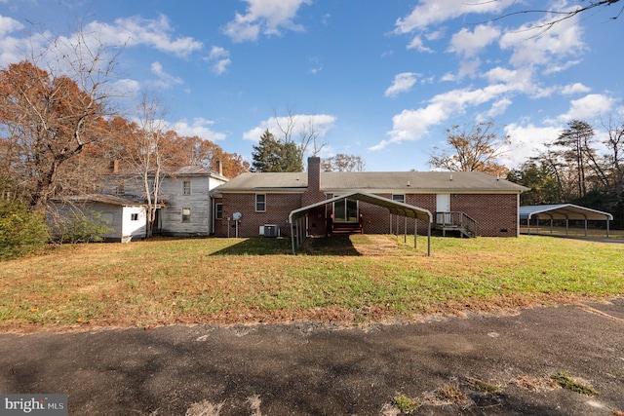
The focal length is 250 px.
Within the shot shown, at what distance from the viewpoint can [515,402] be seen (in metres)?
2.49

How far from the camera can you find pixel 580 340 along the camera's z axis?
371 cm

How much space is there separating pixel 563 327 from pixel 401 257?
217 inches

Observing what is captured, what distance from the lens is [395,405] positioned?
2482 millimetres

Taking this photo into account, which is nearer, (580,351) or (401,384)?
(401,384)

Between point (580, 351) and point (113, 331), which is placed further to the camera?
point (113, 331)

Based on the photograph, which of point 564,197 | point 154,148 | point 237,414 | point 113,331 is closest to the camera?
point 237,414

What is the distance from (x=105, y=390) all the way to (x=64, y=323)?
8.96ft

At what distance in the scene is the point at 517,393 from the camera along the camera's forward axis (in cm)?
262

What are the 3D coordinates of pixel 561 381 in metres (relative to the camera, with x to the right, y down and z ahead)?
(2.84, 1.98, 2.79)

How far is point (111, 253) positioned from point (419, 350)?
44.7 feet

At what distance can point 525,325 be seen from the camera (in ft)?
13.8

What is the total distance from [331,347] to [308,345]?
333 millimetres

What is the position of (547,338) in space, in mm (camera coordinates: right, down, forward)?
(3607, 2001, 3760)

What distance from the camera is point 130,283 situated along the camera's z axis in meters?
6.73

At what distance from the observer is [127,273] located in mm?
7785

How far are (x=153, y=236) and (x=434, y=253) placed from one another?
1879cm

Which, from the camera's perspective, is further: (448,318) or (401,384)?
(448,318)

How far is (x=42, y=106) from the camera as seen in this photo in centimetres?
1117

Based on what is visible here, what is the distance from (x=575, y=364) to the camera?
122 inches

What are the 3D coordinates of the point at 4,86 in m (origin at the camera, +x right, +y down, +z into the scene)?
(-14.38, -5.70, 11.48)

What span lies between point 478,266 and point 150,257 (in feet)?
41.3

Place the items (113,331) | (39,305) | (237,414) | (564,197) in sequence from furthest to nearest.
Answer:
(564,197), (39,305), (113,331), (237,414)
